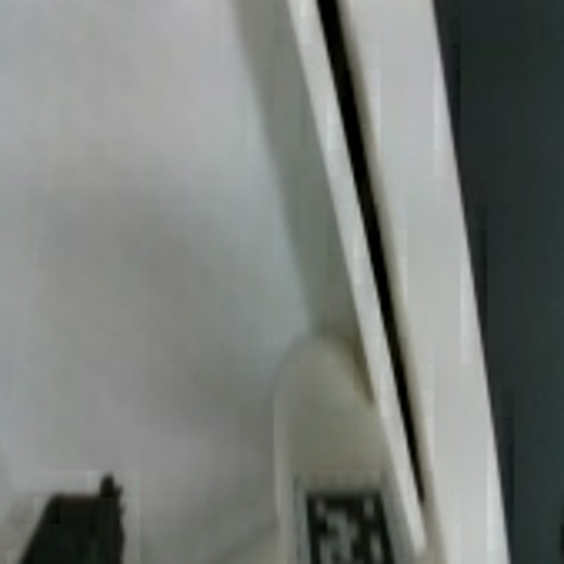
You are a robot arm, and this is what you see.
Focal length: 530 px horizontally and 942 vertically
Which one is more distant from the lens: the surface at [518, 422] or the surface at [118, 65]? the surface at [518, 422]
Depth comparison between the surface at [332, 388] and the surface at [545, 515]: which is farther? the surface at [545, 515]
How far is the surface at [515, 38] to the surface at [118, 65]? Say it as you would aloud. thirteen centimetres
How far does the surface at [178, 555] lie from the point of view of this shot? Say it as you would aloud. twenty centimetres
From the surface at [178, 555], how far is the surface at [545, 515]? Say it as you would aloud. fifteen centimetres
